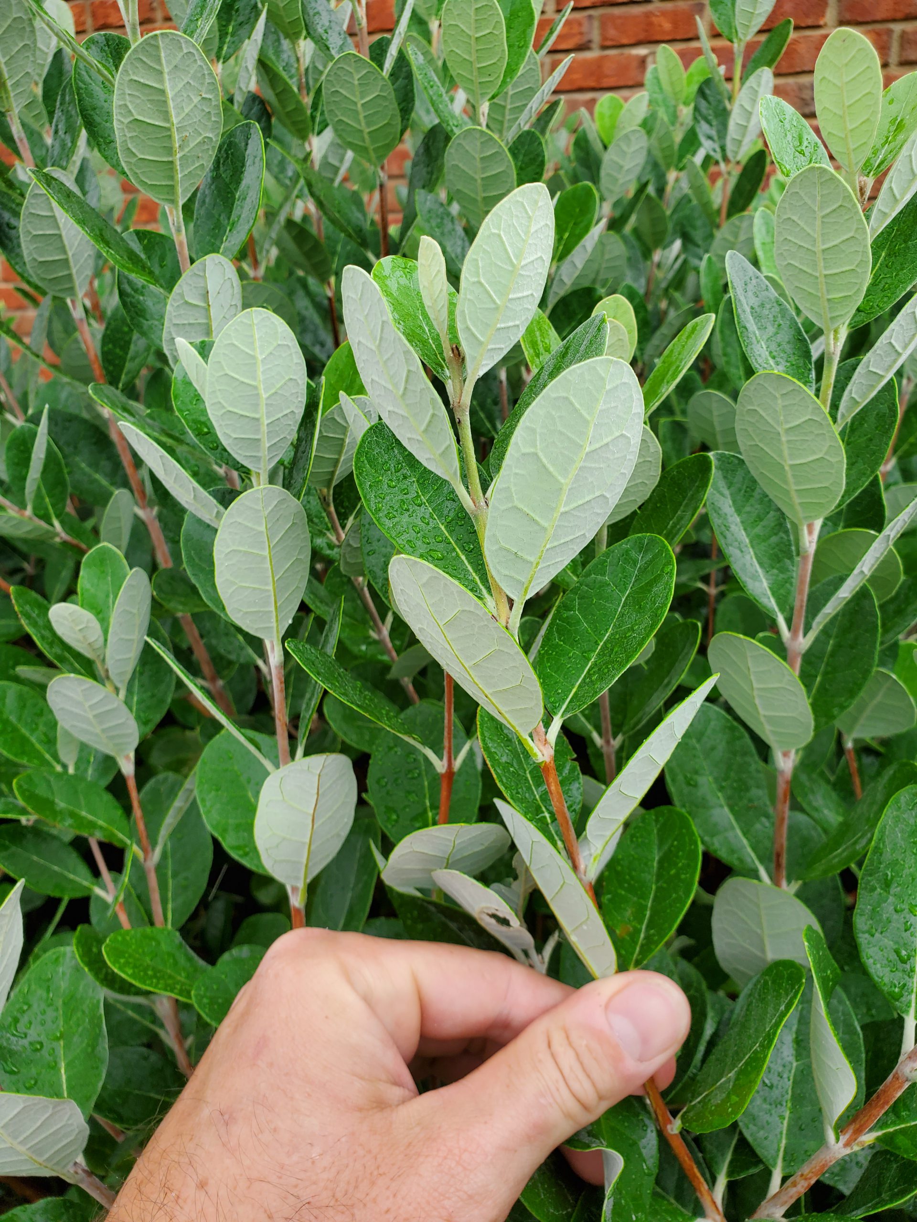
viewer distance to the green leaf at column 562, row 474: 0.270 metres
